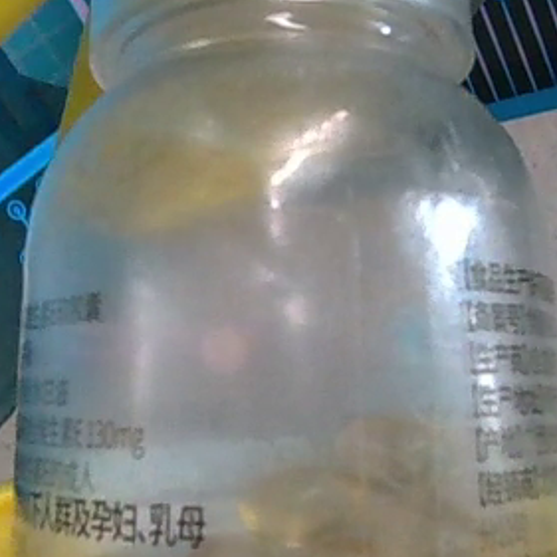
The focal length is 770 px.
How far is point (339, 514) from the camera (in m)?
0.049
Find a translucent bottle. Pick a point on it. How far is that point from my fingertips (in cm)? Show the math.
Where the fingertips would meet: pixel (297, 522), depth ≈ 9.3 cm
Translucent bottle: pixel (288, 322), depth ≈ 5.2 cm
Forward = object depth − fingertip depth = 5.2 − 9.3 = -4.1 cm
Right of the fingertips ≈ -0.1 cm
Down from the fingertips ≈ -2.9 cm
Total distance = √(forward² + right² + down²) = √((-4.1)² + (-0.1)² + (-2.9)²) = 5.0 cm
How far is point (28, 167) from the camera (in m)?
0.677
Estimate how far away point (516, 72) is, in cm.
67.7
